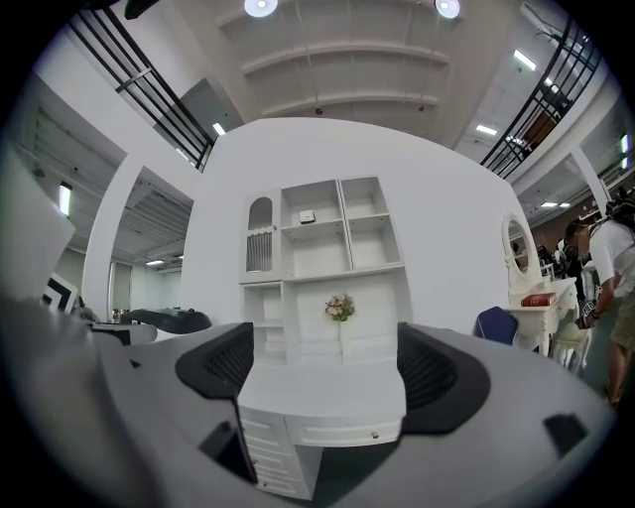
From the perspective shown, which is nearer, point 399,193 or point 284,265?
point 284,265

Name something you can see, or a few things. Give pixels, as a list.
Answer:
- dressing table (541, 297)

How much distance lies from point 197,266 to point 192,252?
0.191 metres

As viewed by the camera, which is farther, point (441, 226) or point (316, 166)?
point (316, 166)

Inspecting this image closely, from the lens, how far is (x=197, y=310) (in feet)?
3.595

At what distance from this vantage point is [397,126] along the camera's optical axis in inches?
140.46

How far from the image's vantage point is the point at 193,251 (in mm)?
1264

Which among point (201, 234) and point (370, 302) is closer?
point (370, 302)

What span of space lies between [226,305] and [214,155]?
2.086m

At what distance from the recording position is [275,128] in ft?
5.295

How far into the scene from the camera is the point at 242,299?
0.829 m

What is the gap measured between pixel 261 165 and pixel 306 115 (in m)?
3.841

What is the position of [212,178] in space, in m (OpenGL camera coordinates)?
(-1.348, 0.927, -1.521)

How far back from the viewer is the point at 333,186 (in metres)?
1.015

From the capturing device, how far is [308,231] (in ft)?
3.237

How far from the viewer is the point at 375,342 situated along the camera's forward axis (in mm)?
873

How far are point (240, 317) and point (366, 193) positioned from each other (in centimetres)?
136.5

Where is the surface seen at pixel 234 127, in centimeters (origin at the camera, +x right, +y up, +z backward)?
(-229.5, 332.6, -297.5)
